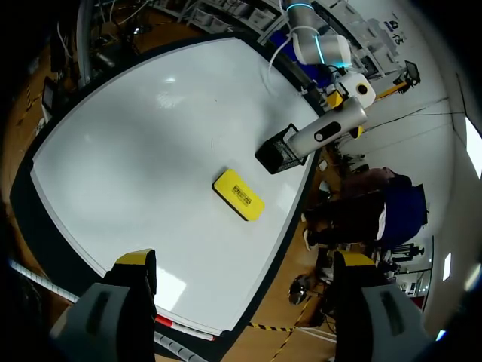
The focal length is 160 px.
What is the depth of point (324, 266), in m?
1.502
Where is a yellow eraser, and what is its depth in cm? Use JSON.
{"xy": [230, 186], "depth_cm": 30.0}
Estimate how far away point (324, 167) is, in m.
2.070
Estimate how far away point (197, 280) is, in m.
0.247
